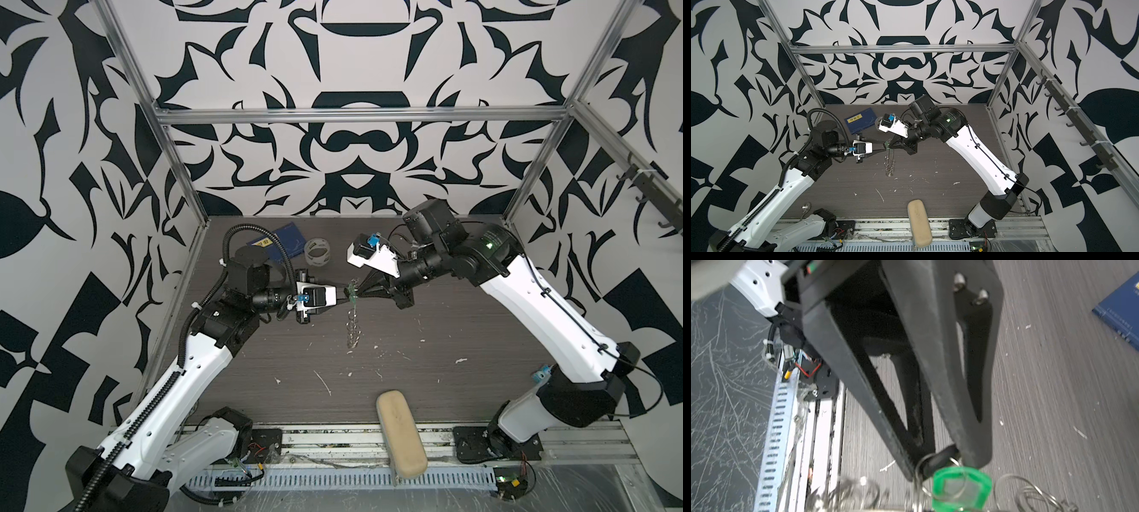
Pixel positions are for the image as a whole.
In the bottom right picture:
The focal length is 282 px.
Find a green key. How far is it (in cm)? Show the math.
Location: (960, 488)
Edge pixels: (932, 490), (990, 492)
Span in pixels = sqrt((990 - 932)**2 + (492 - 490)**2) = 58 px
Actual span ~ 2.3 cm
Distance from the camera = focal length * actual span / span in pixels = 282 * 2.3 / 58 = 11.2 cm
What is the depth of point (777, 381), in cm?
51.2
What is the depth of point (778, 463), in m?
0.45
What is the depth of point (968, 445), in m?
0.10
